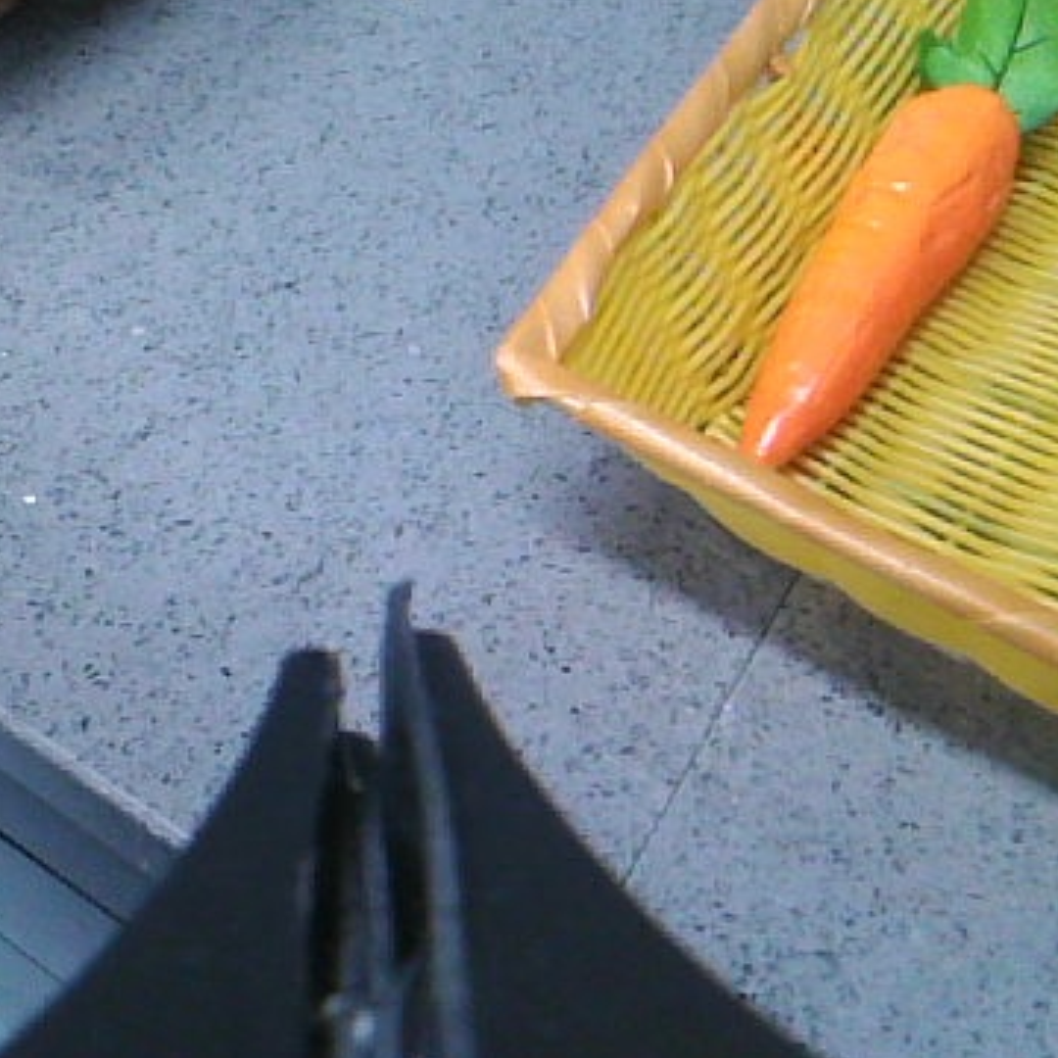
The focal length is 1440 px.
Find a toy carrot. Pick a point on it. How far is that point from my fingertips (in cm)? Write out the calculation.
Where the fingertips would meet: at (383, 756), depth ~ 11.7 cm
Toy carrot: at (927, 195), depth ~ 38.1 cm
Forward = object depth - fingertip depth = 38.1 - 11.7 = 26.4 cm
Right of the fingertips ~ 14.9 cm
Down from the fingertips ~ -7.5 cm
Total distance = sqrt(forward**2 + right**2 + down**2) = sqrt(26.4**2 + 14.9**2 + (-7.5)**2) = 31.2 cm
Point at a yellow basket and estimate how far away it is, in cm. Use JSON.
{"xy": [1056, 495], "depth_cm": 35.9}
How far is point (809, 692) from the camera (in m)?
0.336
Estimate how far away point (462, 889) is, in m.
0.078
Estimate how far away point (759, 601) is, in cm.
35.2
